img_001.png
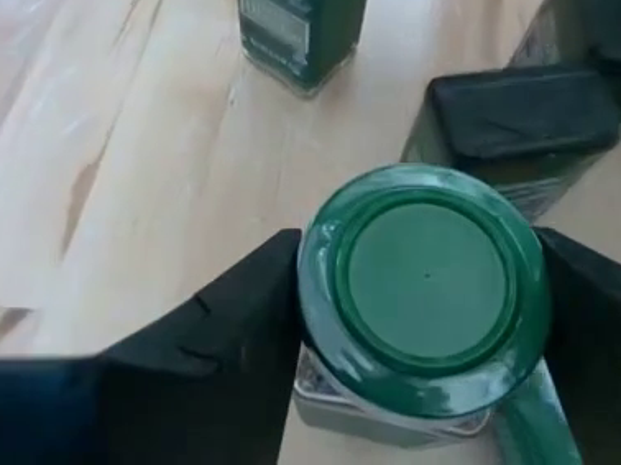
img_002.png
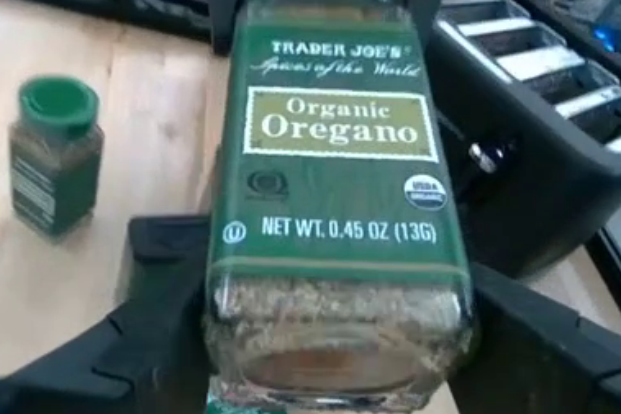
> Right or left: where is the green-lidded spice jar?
left
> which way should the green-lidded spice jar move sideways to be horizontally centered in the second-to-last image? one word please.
left
